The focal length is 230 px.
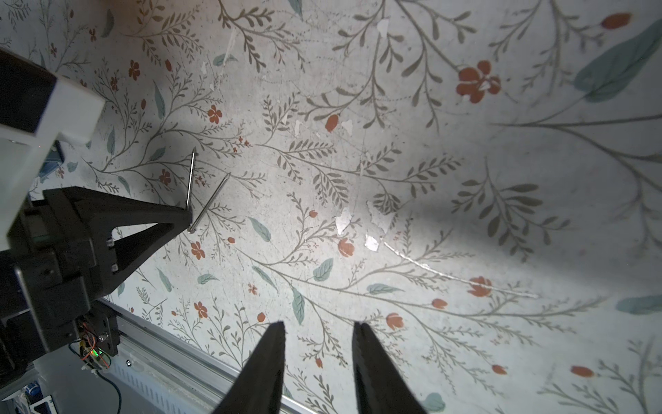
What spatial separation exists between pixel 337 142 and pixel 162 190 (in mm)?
191

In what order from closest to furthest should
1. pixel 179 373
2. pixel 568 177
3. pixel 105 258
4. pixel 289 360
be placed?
pixel 568 177, pixel 105 258, pixel 289 360, pixel 179 373

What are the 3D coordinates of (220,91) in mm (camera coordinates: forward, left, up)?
(184, 80, 82)

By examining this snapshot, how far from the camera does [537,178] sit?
117 millimetres

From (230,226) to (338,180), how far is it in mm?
109

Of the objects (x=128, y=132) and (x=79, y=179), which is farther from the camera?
(x=79, y=179)

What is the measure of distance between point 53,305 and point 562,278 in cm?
27.7

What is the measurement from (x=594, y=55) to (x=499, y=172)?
0.184 ft

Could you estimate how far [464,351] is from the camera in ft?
0.479

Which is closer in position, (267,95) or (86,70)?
(267,95)

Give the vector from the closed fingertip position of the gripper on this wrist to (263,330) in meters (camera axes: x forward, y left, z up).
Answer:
(0.119, 0.054, -0.059)

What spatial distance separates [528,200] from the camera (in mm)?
120

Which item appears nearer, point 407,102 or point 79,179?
point 407,102

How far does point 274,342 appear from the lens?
0.081 m

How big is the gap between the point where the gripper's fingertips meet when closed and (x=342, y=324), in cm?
9.3

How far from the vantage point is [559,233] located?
0.117m

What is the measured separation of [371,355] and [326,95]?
0.136m

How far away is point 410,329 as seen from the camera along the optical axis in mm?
157

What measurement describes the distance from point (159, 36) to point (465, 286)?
295 millimetres

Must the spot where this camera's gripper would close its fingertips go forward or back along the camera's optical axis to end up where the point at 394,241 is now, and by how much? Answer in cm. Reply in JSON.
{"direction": "forward", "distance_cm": 5.6}

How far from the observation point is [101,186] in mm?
280

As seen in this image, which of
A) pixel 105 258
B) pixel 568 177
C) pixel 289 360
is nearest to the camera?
pixel 568 177

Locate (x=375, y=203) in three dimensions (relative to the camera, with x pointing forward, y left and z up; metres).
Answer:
(0.152, -0.035, -0.001)

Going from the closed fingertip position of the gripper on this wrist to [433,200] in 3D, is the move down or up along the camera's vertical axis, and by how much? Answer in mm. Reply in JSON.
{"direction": "up", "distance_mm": 52}

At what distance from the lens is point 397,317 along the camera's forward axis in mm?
160

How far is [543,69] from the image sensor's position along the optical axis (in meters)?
0.108

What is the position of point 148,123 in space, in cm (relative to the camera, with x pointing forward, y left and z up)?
(22.5, 16.8, 7.1)
